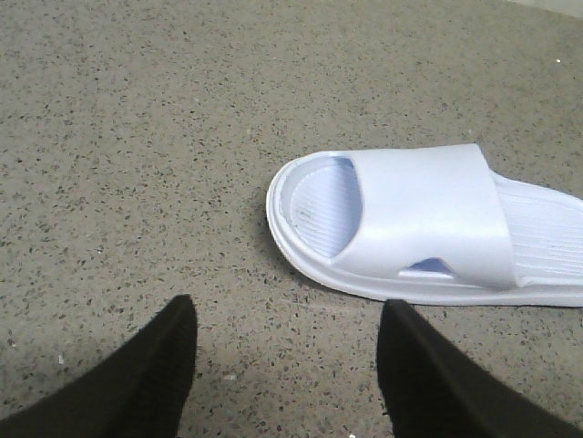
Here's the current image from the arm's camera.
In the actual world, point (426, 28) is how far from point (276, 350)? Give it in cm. 36.2 centimetres
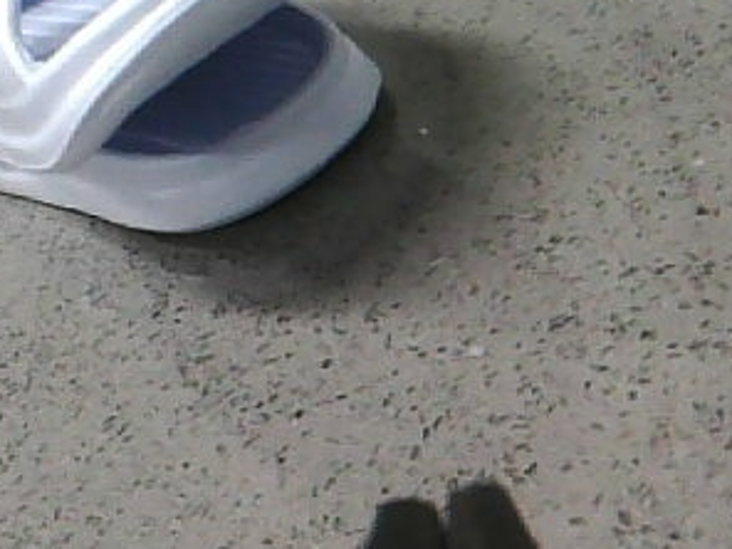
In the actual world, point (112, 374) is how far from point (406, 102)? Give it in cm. 10.5 centimetres
